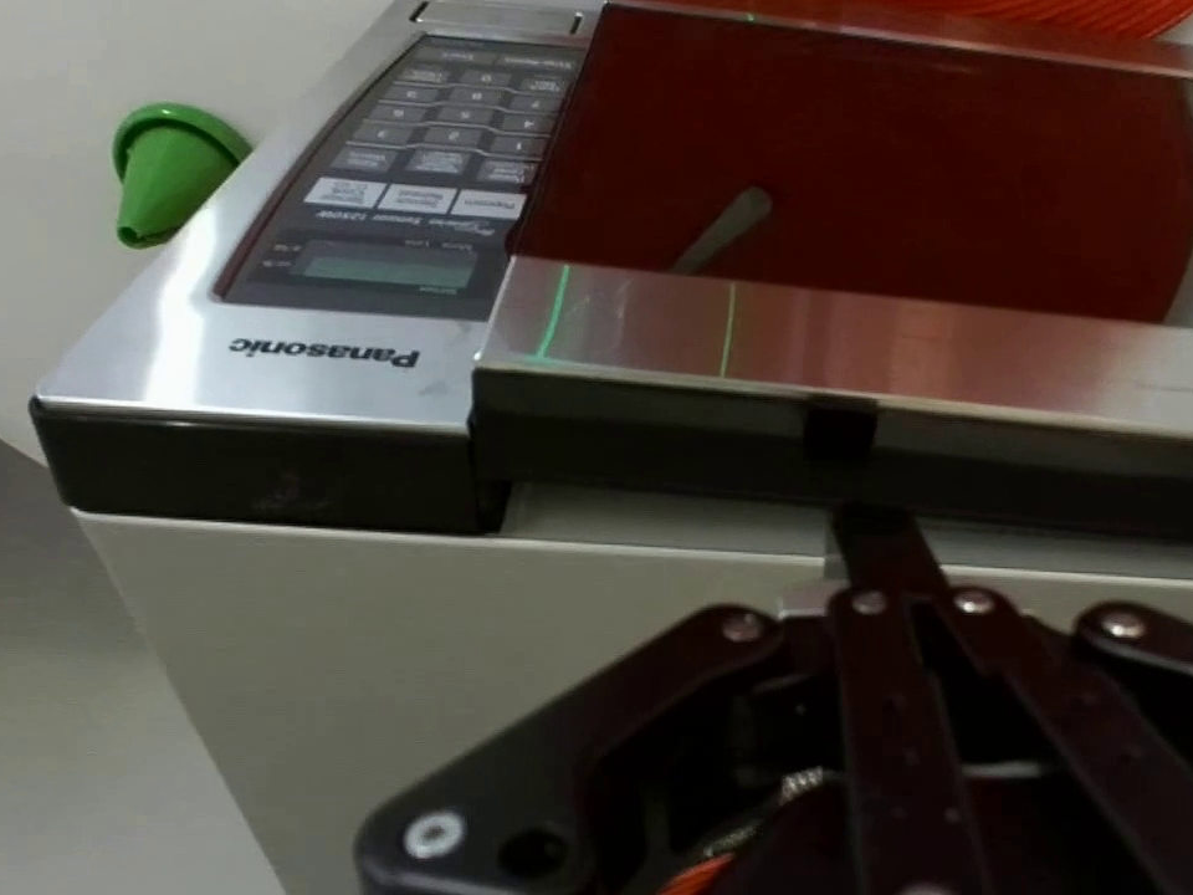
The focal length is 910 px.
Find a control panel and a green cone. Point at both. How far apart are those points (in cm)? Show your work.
Control panel: at (430, 163), depth ≈ 26.9 cm
Green cone: at (170, 175), depth ≈ 42.9 cm
Gap in the image plane ≈ 17.7 cm
Depth gap = 42.9 - 26.9 = 16.0 cm
Straight-line distance = √(gap in the image plane² + depth gap²) = √(17.7² + 16.0²) = 23.9 cm
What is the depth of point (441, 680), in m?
0.233
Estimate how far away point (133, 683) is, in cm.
66.3
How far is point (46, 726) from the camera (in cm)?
63.1
